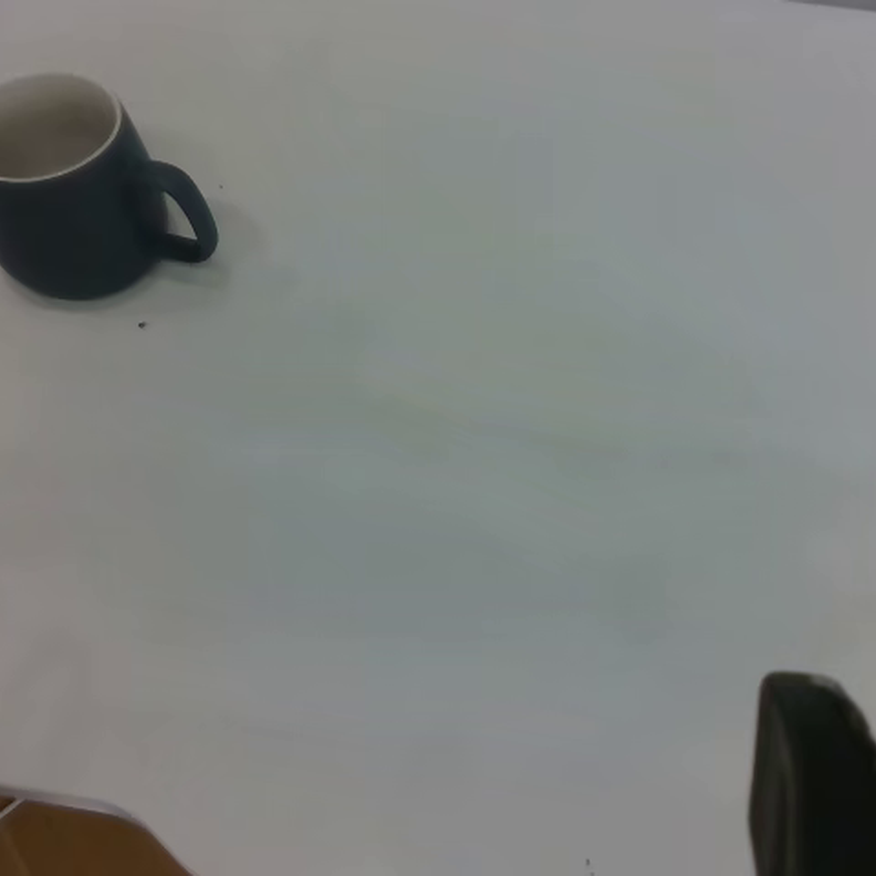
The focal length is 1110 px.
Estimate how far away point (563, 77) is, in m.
0.67
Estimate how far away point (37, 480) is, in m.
0.53
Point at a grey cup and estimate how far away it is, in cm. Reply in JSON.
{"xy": [61, 201], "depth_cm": 51.2}
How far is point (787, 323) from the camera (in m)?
0.57
